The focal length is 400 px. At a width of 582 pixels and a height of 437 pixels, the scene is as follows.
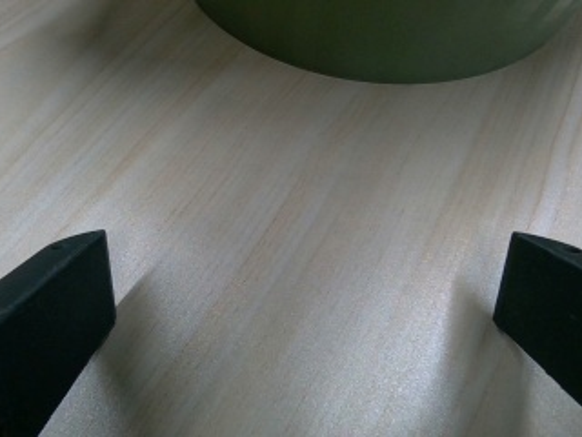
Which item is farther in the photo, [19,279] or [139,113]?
[139,113]

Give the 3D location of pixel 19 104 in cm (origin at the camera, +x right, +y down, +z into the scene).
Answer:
(-8.8, -3.7, 12.3)

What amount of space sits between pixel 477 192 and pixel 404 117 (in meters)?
0.032

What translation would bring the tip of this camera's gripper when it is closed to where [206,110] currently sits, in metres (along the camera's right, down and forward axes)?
(-0.030, -0.042, 0.011)

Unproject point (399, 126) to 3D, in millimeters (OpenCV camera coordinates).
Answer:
(34, -29, 126)

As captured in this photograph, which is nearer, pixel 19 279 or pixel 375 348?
pixel 19 279

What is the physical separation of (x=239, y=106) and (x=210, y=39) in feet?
0.111

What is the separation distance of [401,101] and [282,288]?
7.4cm

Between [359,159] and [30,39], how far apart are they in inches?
4.90

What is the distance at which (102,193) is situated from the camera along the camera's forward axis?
0.360 ft

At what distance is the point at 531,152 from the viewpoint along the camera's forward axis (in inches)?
4.87

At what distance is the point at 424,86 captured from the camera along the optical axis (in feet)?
0.438

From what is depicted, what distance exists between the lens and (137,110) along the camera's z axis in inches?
4.87

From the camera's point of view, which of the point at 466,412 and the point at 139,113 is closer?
the point at 466,412

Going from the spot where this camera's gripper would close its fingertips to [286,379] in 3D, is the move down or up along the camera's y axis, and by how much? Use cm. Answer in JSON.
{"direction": "down", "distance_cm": 3.0}

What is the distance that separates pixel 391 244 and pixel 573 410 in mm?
54

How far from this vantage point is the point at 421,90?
133 millimetres

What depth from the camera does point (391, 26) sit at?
0.368 ft

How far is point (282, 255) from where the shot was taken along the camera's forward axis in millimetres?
104

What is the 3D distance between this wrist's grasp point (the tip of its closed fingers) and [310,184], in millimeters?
17

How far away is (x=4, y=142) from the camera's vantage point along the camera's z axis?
0.116 metres

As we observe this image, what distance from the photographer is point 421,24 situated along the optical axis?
0.365 ft

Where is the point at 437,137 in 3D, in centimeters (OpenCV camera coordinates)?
(4.5, -2.5, 12.4)

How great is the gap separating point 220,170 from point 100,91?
0.169 feet

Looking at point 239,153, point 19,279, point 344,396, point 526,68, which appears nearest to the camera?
point 19,279

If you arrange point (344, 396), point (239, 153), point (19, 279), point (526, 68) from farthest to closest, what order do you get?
point (526, 68)
point (239, 153)
point (344, 396)
point (19, 279)

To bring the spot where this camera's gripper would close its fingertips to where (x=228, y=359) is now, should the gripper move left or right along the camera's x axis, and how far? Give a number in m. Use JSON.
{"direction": "left", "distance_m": 0.018}
